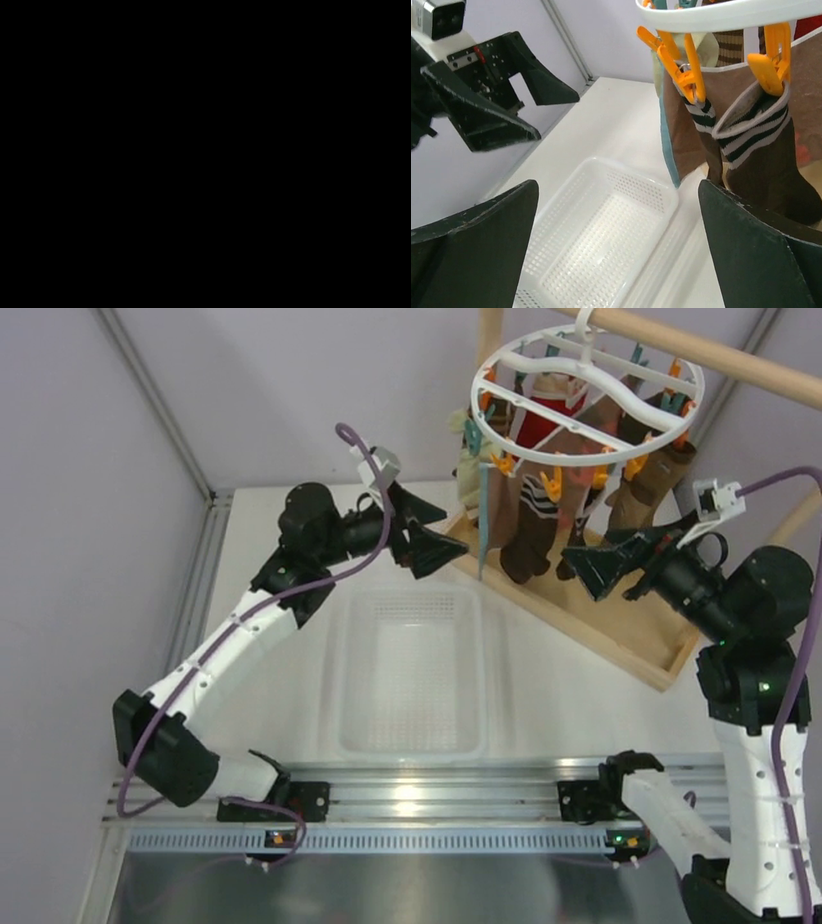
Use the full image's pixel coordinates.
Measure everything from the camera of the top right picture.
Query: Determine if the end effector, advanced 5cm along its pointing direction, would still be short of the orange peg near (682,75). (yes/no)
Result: yes
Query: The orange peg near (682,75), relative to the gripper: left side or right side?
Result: right
